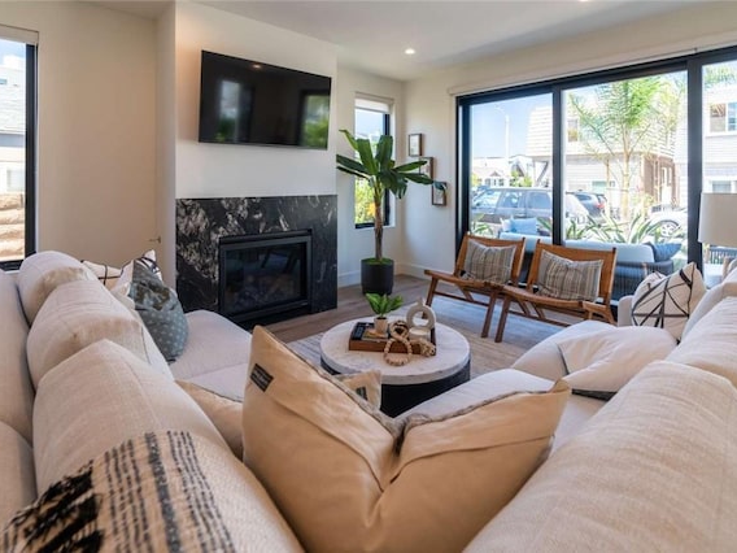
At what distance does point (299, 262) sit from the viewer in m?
4.42

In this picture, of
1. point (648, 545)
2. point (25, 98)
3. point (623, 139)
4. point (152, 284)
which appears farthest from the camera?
point (623, 139)

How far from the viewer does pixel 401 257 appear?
6.48m

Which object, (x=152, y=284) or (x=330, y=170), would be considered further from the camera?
(x=330, y=170)

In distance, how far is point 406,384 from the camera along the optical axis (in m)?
1.96

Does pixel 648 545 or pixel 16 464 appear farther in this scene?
pixel 16 464

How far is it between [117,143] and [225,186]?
895mm

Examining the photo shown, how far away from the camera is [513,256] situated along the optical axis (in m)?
4.25

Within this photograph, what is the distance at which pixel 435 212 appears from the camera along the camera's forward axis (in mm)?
5958

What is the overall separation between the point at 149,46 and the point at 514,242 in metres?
3.59

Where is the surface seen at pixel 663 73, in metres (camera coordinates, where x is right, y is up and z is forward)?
(2.56, 1.76, 3.95)

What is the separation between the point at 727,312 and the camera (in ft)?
4.26

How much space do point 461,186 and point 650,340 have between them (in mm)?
4204

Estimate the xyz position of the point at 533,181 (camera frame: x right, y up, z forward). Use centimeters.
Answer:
(183, 105, 503)

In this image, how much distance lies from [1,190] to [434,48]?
13.0 feet

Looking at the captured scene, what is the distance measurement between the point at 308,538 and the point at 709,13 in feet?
15.5

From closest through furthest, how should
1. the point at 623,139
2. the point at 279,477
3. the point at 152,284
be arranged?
the point at 279,477 < the point at 152,284 < the point at 623,139

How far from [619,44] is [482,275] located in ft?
7.84

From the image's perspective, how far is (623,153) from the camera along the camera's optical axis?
4270 mm

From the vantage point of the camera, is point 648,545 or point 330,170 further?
point 330,170

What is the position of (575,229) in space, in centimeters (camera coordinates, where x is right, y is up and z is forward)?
(215, 49, 473)

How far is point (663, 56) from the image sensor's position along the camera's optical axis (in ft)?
12.5

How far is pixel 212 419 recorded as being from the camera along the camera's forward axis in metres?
0.89
